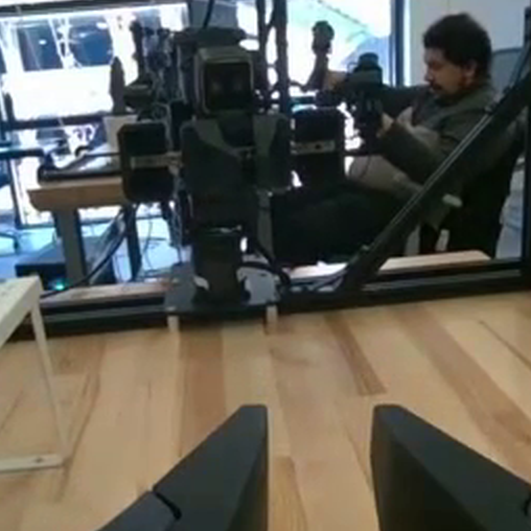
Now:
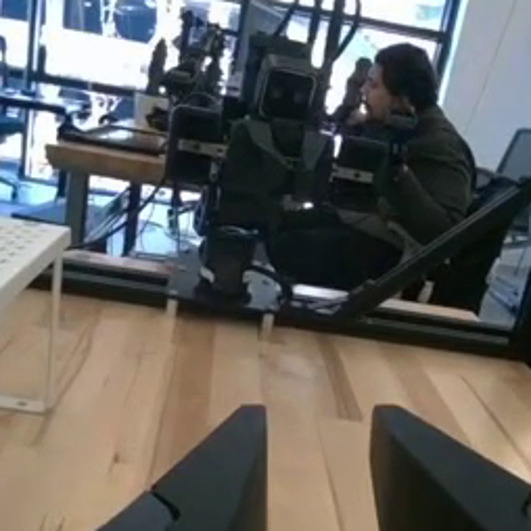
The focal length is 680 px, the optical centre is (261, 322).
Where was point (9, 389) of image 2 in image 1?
[24, 449]
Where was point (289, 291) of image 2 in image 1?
[287, 278]
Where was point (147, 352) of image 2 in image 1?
[156, 375]
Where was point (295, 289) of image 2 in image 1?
[293, 274]
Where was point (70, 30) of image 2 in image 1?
[31, 72]
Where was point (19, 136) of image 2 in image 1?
[8, 188]
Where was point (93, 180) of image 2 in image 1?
[84, 212]
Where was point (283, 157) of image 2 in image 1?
[235, 150]
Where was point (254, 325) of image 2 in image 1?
[259, 321]
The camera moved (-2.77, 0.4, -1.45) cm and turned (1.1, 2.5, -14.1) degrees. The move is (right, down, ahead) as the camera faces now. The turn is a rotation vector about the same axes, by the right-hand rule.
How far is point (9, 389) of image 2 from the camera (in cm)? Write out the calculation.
Same point in image 1: (24, 449)
Lens distortion: small
Corrected for the turn = (24, 449) rotated by (-1.1, -2.5, 14.1) degrees = (-36, 398)
Parallax in x = -36 - 9 = -45 px
Pixels from centre = -36 - 261 = -297 px
Depth = (focal length * move right - pixels from centre * move ahead) / parallax = (680 * (-2.77) - (-297) * (-1.45)) / (-45) = (-1883.6 - 430.65) / (-45) = -2314.25 / (-45) = 51.4 cm
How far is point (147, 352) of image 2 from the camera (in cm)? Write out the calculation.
Same point in image 1: (156, 375)
Lens distortion: small
Corrected for the turn = (156, 375) rotated by (-1.1, -2.5, 14.1) degrees = (114, 357)
Parallax in x = 114 - 147 = -33 px
Pixels from centre = 114 - 261 = -147 px
Depth = (focal length * move right - pixels from centre * move ahead) / parallax = (680 * (-2.77) - (-147) * (-1.45)) / (-33) = (-1883.6 - 213.15) / (-33) = -2096.75 / (-33) = 63.5 cm
